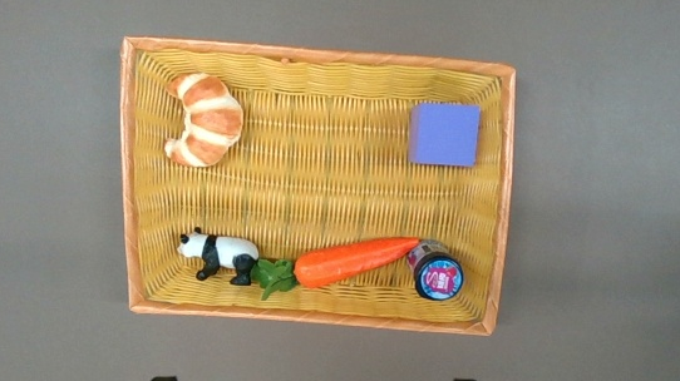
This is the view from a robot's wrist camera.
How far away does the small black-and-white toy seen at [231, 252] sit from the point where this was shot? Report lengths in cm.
54.2 centimeters

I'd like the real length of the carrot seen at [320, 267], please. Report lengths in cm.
14.1 centimeters

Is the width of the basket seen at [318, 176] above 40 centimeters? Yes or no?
No

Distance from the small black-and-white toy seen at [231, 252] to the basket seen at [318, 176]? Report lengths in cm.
13.1 centimeters

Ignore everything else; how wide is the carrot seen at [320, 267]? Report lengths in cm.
3.4 centimeters

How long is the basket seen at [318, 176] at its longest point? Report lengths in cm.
39.9 centimeters

